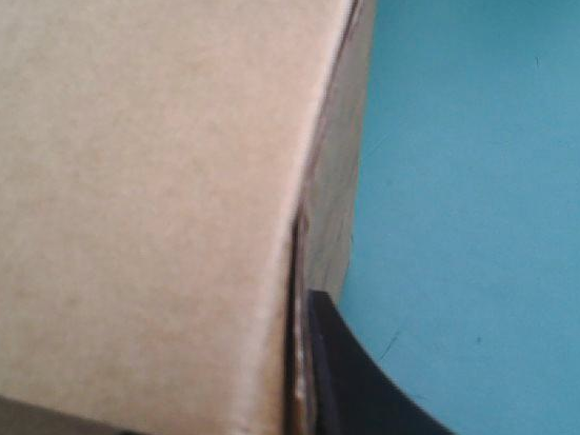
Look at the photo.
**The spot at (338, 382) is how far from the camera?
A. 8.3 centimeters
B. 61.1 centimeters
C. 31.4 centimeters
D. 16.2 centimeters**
A. 8.3 centimeters

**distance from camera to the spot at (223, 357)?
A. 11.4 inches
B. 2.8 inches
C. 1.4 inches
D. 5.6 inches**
B. 2.8 inches

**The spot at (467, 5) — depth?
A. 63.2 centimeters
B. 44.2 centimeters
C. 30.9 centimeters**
C. 30.9 centimeters

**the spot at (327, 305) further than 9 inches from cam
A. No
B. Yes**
A. No

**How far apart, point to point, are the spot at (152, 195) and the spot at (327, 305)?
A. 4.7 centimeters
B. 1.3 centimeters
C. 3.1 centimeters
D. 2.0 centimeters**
A. 4.7 centimeters

